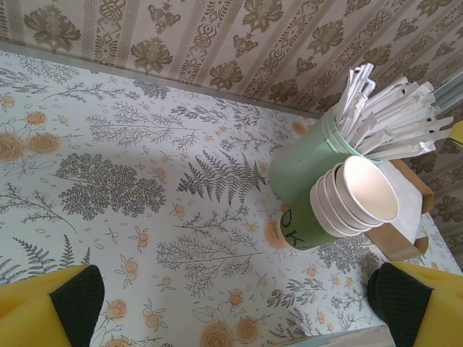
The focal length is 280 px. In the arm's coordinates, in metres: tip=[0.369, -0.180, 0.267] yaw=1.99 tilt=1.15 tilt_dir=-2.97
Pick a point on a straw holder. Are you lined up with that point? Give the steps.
Straw holder: pixel (307, 163)
Where the gripper would land if lowered straight down: (119, 345)
Error right in the image ≈ 0.198 m
Error up in the image ≈ 0.227 m
Image right, in the arm's axes = (cos(yaw), sin(yaw)) = (cos(1.99), sin(1.99)) = (-0.407, 0.913)
Image up, in the arm's axes = (-sin(yaw), cos(yaw)) = (-0.913, -0.407)
Move = error right × image right + error up × image up = 0.198 × (-0.407, 0.913) + 0.227 × (-0.913, -0.407) = (-0.288, 0.088) m
New position = tip + move = (0.369, -0.180) + (-0.288, 0.088) = (0.081, -0.092) m
Length of the move = √((-0.288)² + 0.088²) = 0.301 m
Lined up (within 0.02 m)? 0.301 ≥ 0.02, so no
